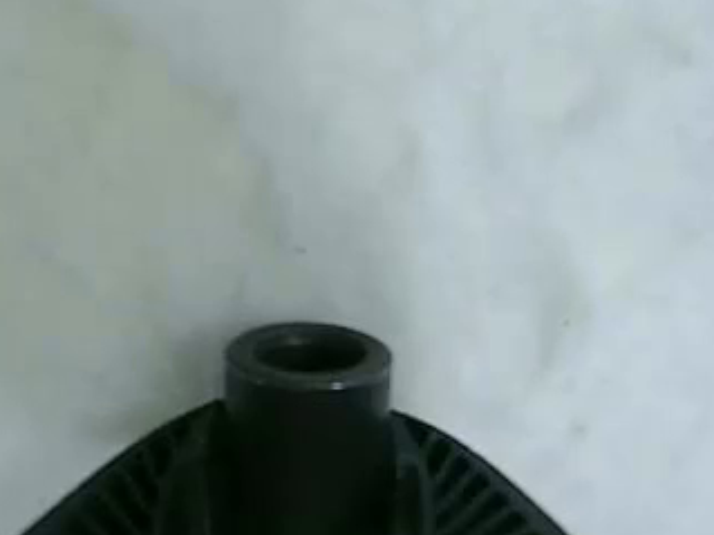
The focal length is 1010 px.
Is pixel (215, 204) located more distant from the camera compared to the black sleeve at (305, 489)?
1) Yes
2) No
1)
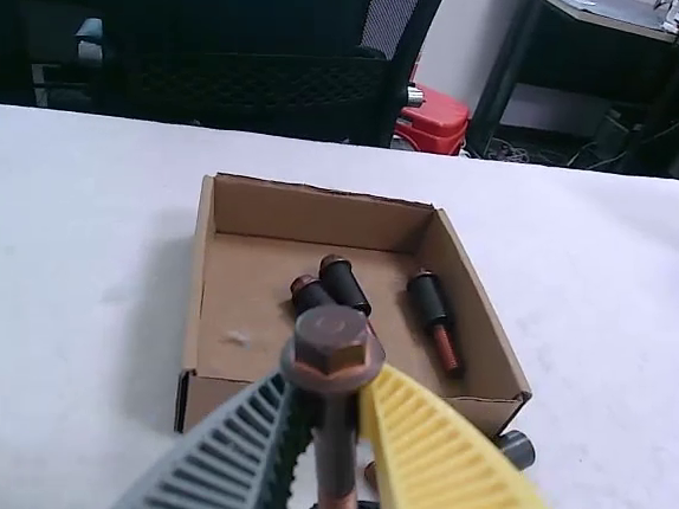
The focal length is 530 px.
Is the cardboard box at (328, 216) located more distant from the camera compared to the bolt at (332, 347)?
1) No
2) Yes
2)
